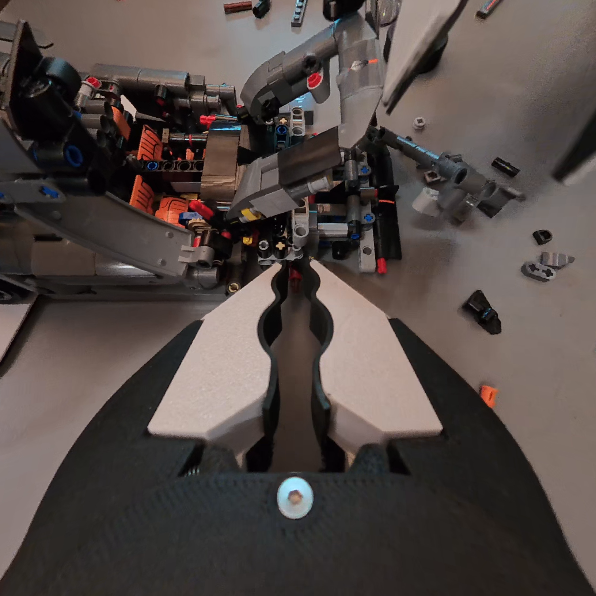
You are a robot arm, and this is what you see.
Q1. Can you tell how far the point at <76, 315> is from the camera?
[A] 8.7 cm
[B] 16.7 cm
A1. [B] 16.7 cm

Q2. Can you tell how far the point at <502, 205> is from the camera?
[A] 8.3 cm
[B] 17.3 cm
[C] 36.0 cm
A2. [B] 17.3 cm

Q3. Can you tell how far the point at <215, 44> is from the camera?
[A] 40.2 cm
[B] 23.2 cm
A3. [B] 23.2 cm

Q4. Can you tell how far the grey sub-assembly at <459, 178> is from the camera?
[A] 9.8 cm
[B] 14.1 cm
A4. [B] 14.1 cm

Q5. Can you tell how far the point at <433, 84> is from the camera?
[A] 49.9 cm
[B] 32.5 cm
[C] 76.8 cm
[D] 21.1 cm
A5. [D] 21.1 cm

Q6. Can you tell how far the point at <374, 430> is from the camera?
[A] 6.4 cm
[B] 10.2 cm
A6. [A] 6.4 cm

